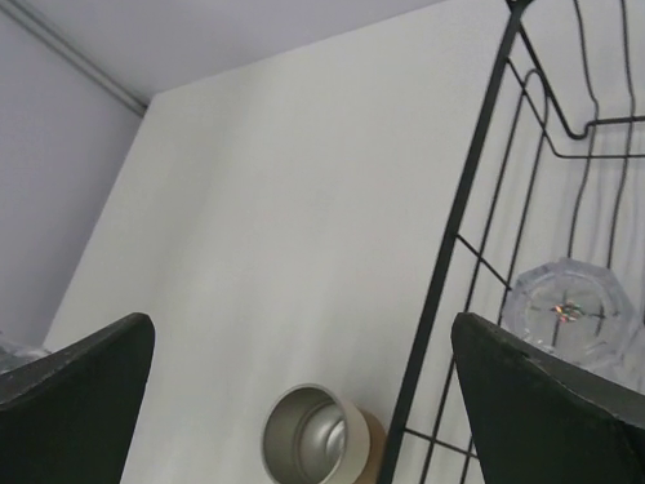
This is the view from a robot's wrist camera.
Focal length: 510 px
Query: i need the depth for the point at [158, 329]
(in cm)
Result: 65.3 cm
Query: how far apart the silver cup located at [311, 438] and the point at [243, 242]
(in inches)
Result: 11.3 in
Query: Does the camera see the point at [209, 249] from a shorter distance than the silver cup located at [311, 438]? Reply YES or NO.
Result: NO
